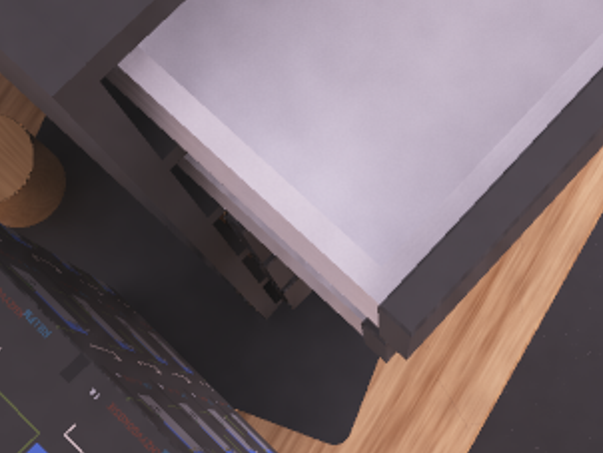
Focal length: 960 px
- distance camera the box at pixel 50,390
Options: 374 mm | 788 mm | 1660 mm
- 374 mm
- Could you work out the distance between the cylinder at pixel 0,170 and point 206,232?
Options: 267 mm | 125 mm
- 267 mm
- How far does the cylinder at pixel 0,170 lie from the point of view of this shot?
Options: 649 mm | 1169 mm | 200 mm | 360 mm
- 649 mm
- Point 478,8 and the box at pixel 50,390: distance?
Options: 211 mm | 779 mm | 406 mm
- 211 mm
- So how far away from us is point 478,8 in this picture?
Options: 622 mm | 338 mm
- 338 mm
